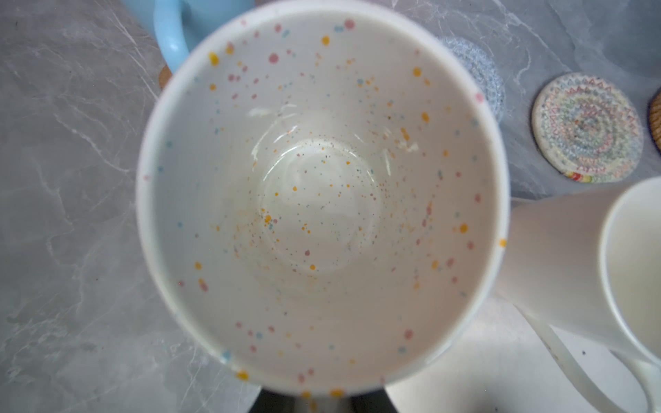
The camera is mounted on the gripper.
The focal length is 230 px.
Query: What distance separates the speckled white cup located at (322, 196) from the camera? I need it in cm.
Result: 13.9
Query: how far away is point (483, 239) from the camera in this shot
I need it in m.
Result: 0.060
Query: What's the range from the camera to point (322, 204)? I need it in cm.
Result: 13.9
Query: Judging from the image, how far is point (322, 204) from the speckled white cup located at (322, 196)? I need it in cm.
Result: 0.4
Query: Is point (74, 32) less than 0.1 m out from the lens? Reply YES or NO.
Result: NO
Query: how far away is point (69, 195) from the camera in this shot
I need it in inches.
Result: 7.4
